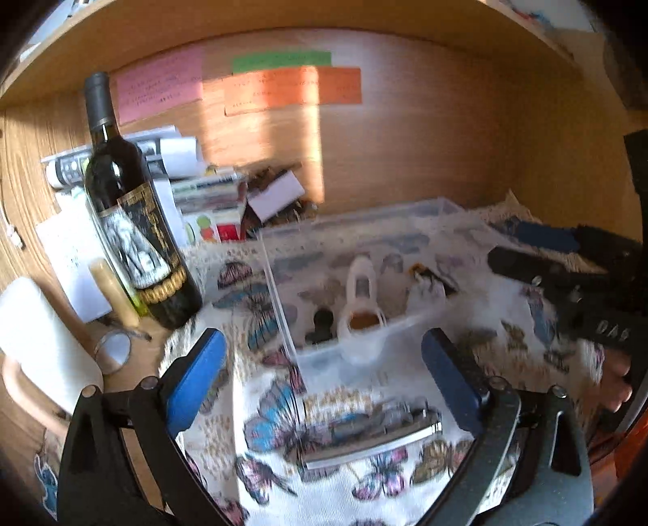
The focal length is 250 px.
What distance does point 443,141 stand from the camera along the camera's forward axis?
0.39m

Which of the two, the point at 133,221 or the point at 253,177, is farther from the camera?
the point at 253,177

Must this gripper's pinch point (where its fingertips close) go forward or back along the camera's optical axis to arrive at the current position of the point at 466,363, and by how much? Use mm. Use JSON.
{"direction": "back", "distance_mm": 56}

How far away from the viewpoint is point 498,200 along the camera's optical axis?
442 millimetres

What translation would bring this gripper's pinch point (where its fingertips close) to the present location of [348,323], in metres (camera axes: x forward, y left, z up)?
(0.077, -0.021, -0.017)

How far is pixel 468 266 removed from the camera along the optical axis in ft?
1.03

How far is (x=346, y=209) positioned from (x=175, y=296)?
1.027ft

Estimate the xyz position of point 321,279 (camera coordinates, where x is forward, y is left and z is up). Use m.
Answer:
(0.306, 0.003, -0.020)

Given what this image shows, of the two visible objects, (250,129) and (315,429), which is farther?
(250,129)

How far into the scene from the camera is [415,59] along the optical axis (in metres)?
0.29

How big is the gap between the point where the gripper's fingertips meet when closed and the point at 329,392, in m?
0.10

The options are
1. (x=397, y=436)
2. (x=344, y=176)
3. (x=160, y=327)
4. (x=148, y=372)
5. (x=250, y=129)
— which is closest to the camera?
(x=397, y=436)

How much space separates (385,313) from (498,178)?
1.431 ft

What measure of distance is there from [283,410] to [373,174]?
38.0 cm

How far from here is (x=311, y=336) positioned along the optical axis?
0.22 m

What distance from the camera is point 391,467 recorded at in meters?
0.13

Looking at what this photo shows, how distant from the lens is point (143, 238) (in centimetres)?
18.8

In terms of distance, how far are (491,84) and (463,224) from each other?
32.8 cm

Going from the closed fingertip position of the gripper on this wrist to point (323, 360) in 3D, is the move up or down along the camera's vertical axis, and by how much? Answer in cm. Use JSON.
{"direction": "down", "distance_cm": 3.0}

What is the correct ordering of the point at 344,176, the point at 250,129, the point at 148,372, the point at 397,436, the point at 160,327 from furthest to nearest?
the point at 344,176 → the point at 250,129 → the point at 160,327 → the point at 148,372 → the point at 397,436

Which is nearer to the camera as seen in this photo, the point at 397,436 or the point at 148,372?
the point at 397,436

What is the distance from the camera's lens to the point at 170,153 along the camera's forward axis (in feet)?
0.69

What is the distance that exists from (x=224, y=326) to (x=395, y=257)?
238 mm

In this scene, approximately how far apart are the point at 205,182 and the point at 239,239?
0.282 feet

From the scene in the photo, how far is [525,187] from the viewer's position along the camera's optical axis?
1.184 feet

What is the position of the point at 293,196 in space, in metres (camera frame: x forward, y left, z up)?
(0.329, 0.043, 0.091)

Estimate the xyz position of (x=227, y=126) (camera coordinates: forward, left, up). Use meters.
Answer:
(0.308, 0.144, 0.203)
